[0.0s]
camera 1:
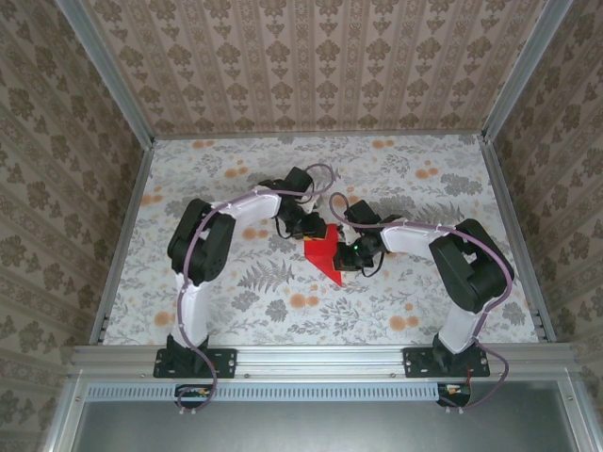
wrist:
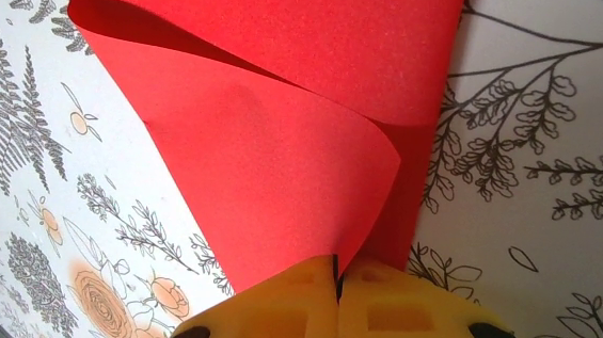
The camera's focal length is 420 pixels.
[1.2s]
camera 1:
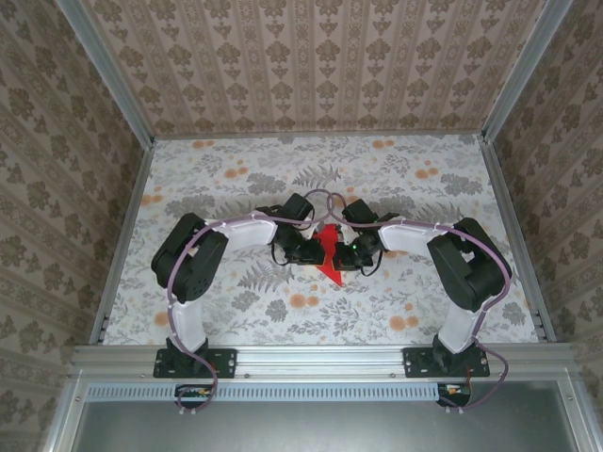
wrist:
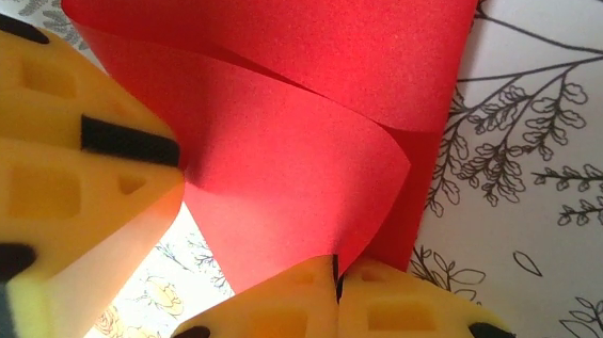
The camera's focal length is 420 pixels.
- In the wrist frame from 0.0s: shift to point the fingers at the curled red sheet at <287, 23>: left 0.4 inches, then up 2.2 inches
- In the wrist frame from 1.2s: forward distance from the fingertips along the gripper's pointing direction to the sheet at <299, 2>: 0.3 inches
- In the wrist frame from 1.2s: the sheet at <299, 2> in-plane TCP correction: left 0.3 inches, then up 2.3 inches
